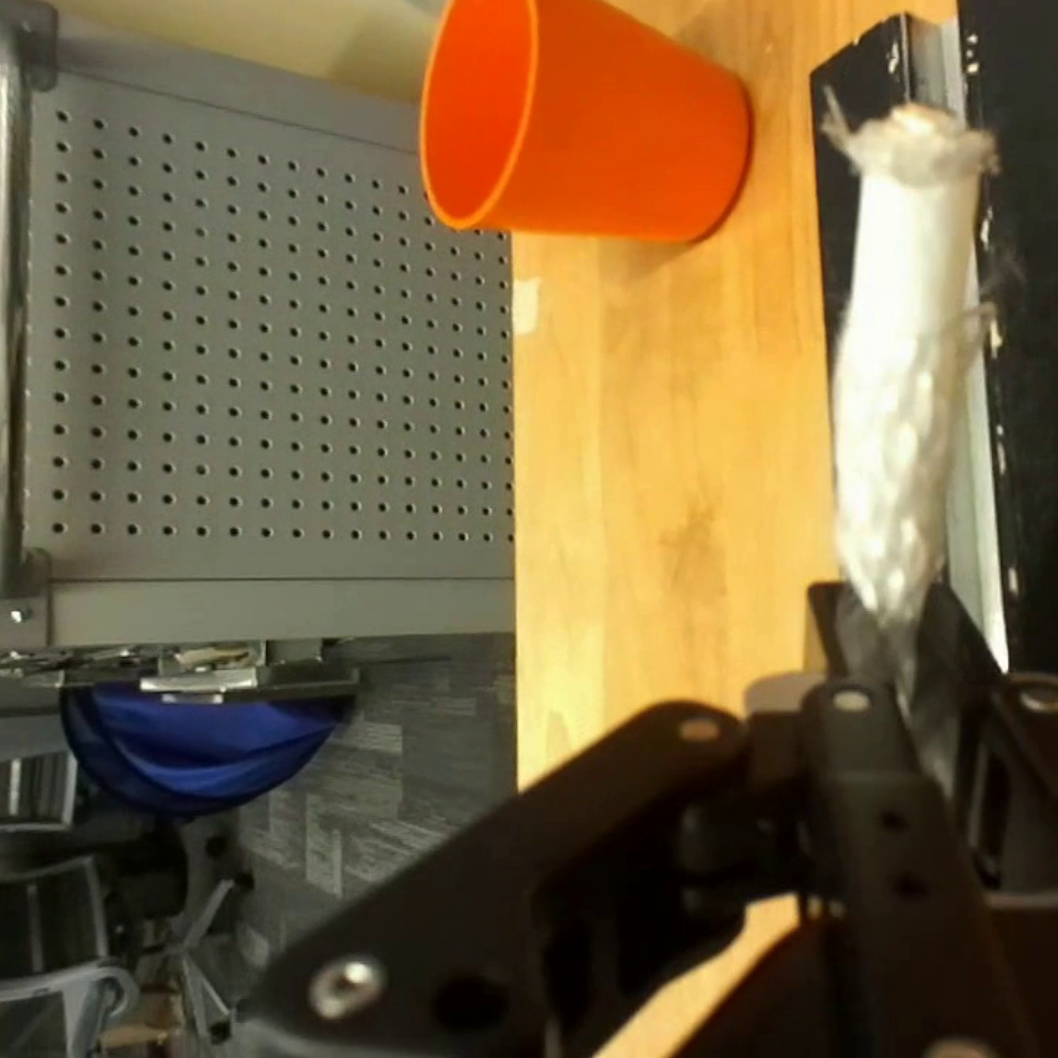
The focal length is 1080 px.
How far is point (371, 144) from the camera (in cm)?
103.1
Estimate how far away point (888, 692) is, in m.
0.130
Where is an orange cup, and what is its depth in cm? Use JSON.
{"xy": [585, 127], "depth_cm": 29.9}
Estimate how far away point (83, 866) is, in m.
3.605
